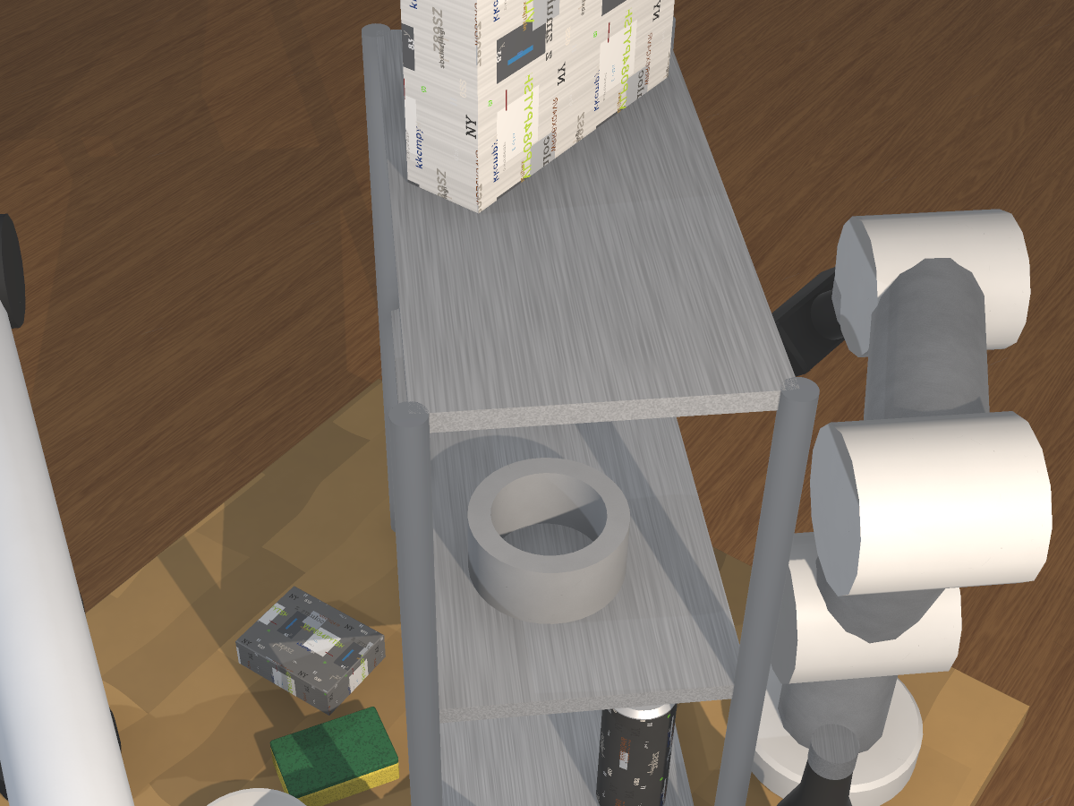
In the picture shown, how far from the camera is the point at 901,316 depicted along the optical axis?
1122 millimetres

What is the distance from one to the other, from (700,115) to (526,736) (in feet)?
7.176

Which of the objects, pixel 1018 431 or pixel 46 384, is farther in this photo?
pixel 46 384

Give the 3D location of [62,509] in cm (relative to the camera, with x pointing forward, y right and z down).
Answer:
(234.1, -70.5, 15.8)

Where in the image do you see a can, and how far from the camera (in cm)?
[635,755], 112.8 cm

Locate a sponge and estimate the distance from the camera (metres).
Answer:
(336, 758), 1.211 metres

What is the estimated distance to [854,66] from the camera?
3.395 metres

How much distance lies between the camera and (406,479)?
0.821 m

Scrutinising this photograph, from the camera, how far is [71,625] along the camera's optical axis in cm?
83.1

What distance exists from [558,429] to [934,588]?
1.000 ft

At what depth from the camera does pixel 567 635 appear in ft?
3.316

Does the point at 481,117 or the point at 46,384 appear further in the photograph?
the point at 46,384

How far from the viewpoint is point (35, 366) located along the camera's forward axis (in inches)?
101.87

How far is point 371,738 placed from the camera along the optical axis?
4.022ft

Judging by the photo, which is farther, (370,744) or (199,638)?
(199,638)

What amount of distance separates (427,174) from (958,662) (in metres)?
1.449

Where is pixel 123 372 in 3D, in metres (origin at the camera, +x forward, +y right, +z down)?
(2.580, -0.676, -0.049)

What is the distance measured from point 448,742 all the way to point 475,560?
10.90 inches

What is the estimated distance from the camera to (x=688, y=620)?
102.2cm
